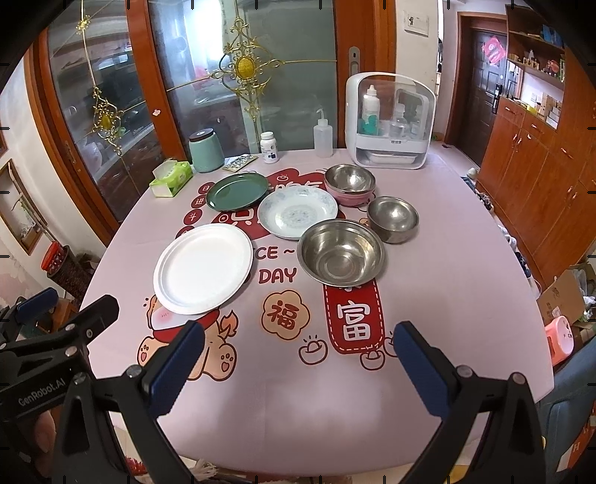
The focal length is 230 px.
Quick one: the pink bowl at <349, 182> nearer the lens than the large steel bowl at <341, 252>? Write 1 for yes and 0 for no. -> 0
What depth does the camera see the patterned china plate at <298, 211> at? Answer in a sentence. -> The patterned china plate at <298, 211> lies at roughly 52.4cm from the camera.
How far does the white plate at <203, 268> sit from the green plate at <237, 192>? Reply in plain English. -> Straight-line distance, the green plate at <237, 192> to the white plate at <203, 268>: 25.9cm.
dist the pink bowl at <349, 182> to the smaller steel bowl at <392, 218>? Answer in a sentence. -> The pink bowl at <349, 182> and the smaller steel bowl at <392, 218> are 14.8cm apart.
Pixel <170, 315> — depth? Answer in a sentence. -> In camera coordinates, pixel <170, 315> has a depth of 37.8cm.
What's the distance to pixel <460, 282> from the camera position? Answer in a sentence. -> In this image, the depth of pixel <460, 282> is roughly 37.5cm.
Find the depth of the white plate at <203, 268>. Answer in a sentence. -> The distance between the lens and the white plate at <203, 268> is 44.3cm.
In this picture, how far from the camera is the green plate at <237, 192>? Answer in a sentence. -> Seen from the camera, the green plate at <237, 192> lies at a depth of 59.9cm.
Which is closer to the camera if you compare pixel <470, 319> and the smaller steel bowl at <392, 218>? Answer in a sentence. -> Depth-wise, of pixel <470, 319> and the smaller steel bowl at <392, 218>, the nearer is pixel <470, 319>.
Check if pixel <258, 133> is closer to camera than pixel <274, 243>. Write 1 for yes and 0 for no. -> 0
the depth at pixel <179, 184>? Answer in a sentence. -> Pixel <179, 184> is at a depth of 64.8cm.
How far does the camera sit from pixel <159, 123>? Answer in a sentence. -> The camera is separated from pixel <159, 123> by 63.1cm.
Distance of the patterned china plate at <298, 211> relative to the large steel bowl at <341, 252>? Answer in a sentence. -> Going straight from the large steel bowl at <341, 252> to the patterned china plate at <298, 211> covers 15.5cm.
